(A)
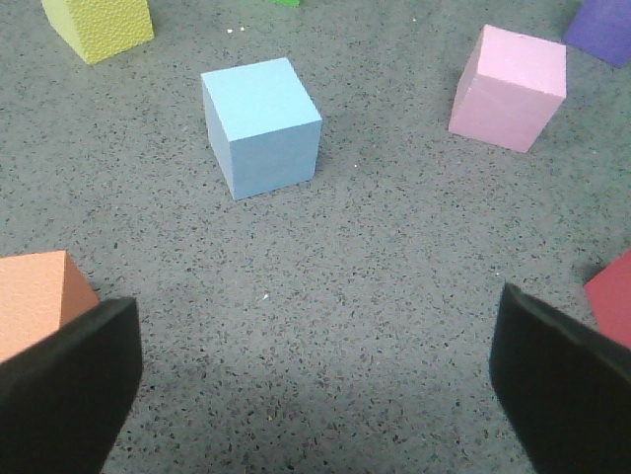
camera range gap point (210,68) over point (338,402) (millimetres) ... 136
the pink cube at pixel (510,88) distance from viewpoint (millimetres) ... 337
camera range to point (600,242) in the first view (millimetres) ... 340
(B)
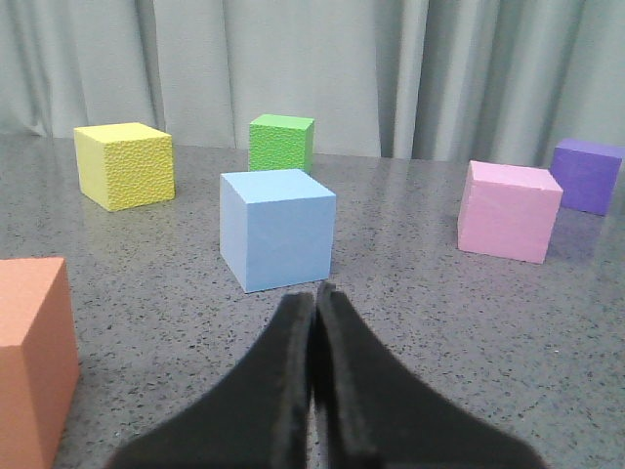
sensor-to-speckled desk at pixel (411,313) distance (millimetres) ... 293
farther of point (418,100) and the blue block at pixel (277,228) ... point (418,100)
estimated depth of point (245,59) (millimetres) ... 613
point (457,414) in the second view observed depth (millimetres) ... 68
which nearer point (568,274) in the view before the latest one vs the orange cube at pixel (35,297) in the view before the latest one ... orange cube at pixel (35,297) in the view before the latest one
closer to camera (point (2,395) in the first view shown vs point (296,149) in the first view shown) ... point (2,395) in the first view shown
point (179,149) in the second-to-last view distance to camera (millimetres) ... 350
